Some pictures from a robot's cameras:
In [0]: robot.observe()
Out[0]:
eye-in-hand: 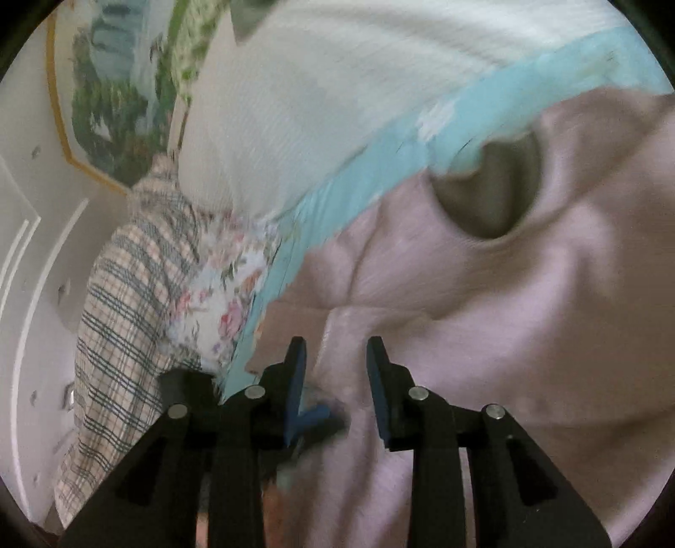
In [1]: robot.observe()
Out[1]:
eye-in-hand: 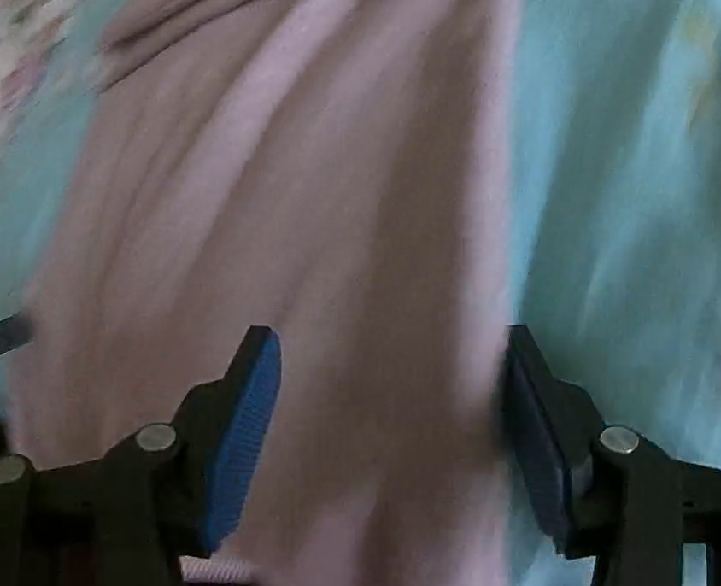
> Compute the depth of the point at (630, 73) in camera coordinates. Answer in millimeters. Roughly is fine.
About 113 millimetres.
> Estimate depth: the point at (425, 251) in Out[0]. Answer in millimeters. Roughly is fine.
About 208 millimetres.
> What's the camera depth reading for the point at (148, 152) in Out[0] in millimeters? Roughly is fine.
About 794 millimetres.
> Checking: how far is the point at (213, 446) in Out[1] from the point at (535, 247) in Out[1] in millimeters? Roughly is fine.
About 83 millimetres.
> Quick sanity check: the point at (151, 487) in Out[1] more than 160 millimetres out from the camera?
No.
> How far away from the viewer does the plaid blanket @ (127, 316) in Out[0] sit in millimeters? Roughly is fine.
About 488 millimetres.
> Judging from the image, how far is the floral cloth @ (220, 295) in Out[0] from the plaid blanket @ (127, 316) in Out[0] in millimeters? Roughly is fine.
About 261 millimetres.
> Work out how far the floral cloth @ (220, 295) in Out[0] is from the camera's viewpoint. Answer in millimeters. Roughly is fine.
About 627 millimetres.
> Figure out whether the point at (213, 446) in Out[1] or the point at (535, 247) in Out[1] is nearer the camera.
The point at (213, 446) in Out[1].
